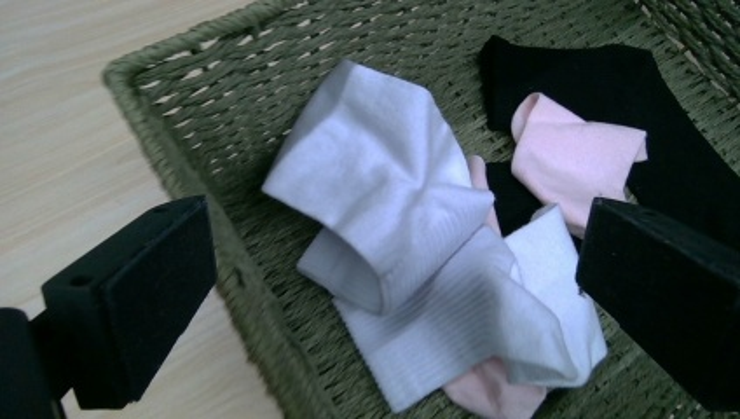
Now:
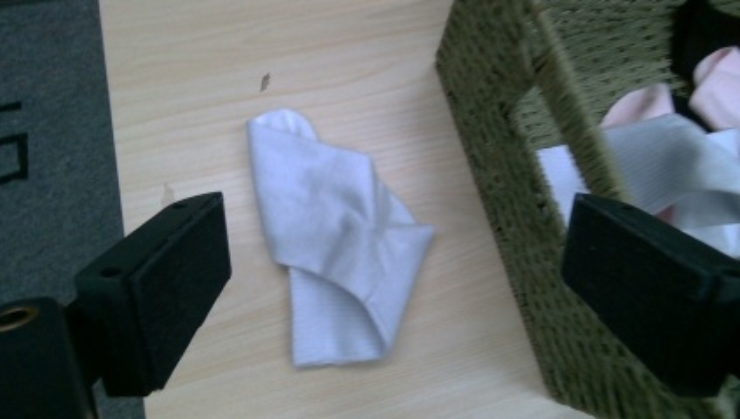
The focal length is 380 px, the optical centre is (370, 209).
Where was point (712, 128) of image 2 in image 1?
[539, 200]
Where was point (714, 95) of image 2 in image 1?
[534, 155]
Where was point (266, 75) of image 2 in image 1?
out of view
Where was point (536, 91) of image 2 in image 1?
hidden
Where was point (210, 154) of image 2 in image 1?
out of view
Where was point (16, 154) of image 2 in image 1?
out of view
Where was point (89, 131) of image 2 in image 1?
out of view
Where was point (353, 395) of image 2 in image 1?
out of view
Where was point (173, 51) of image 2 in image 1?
out of view
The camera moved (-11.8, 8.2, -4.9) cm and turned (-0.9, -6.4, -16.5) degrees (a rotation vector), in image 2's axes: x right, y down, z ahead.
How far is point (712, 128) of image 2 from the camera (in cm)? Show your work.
In image 1: (539, 200)
Lens distortion: small
Without the rotation = (539, 200) rotated by (0.9, 6.4, 16.5) degrees = (588, 251)
Disparity in x = 588 − 712 = -124 px
Pixels from centre = 588 − 370 = 218 px
Depth = (focal length × move right − pixels from centre × move ahead) / disparity = (380 × (-11.8) − 218 × (-4.9)) / (-124) = (-4484 − (-1068.2)) / (-124) = -3415.8 / (-124) = 27.5 cm
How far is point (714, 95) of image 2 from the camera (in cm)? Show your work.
In image 1: (534, 155)
Lens distortion: small
Without the rotation = (534, 155) rotated by (0.9, 6.4, 16.5) degrees = (597, 204)
Disparity in x = 597 − 714 = -117 px
Pixels from centre = 597 − 370 = 227 px
Depth = (focal length × move right − pixels from centre × move ahead) / disparity = (380 × (-11.8) − 227 × (-4.9)) / (-117) = (-4484 − (-1112.3)) / (-117) = -3371.7 / (-117) = 28.8 cm
